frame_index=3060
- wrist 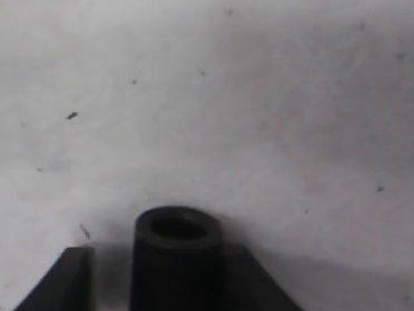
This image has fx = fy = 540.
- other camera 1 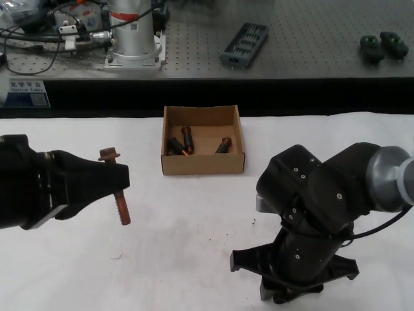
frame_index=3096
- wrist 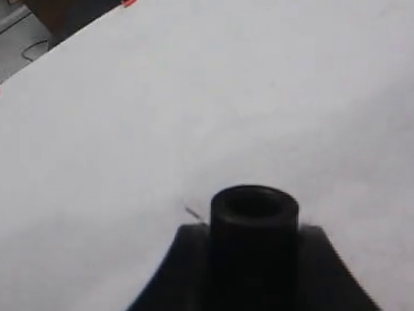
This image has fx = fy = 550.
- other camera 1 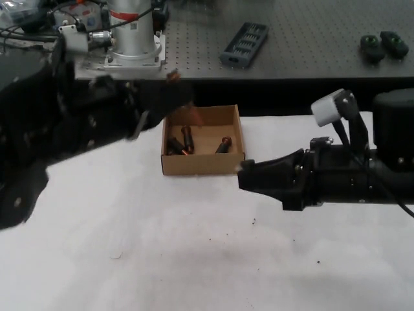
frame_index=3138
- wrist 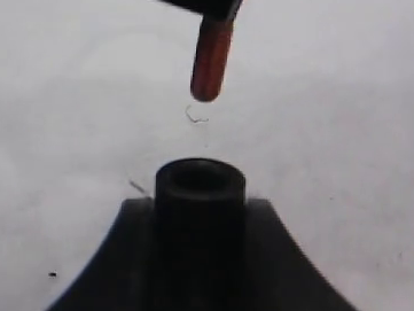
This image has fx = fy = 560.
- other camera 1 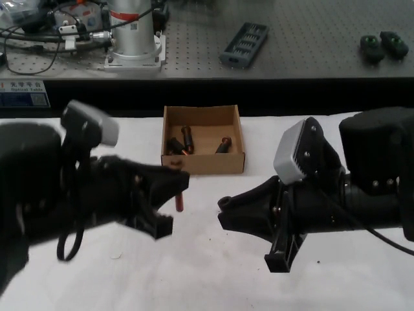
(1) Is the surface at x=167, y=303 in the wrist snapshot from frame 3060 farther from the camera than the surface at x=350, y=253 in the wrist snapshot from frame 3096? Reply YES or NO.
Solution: NO
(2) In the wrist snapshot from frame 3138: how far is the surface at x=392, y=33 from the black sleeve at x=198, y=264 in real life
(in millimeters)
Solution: 304
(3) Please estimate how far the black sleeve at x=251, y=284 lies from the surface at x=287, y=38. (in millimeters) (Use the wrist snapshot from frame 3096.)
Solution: 405
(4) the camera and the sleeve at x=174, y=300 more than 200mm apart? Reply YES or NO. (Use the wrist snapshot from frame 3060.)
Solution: NO
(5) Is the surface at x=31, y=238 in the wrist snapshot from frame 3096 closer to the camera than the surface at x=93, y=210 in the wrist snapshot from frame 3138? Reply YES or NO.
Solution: NO
